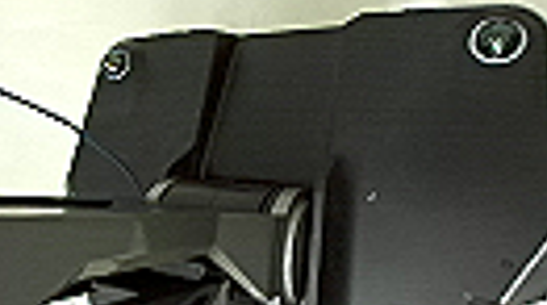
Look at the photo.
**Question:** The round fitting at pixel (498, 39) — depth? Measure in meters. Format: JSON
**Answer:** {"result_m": 0.391}

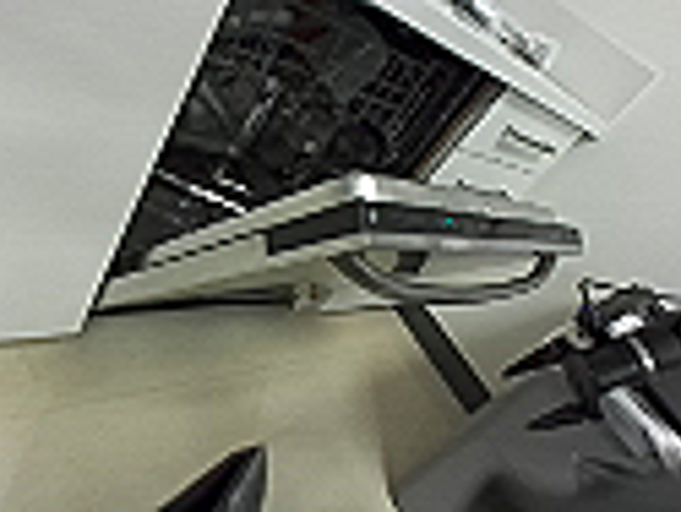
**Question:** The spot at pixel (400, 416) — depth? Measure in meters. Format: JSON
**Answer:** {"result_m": 1.428}

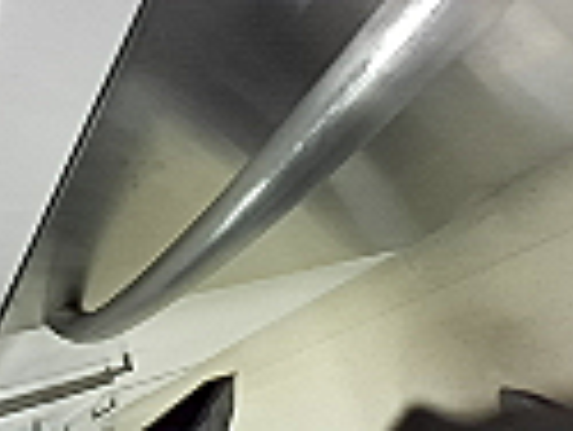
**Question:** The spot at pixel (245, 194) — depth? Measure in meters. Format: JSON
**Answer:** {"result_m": 0.179}

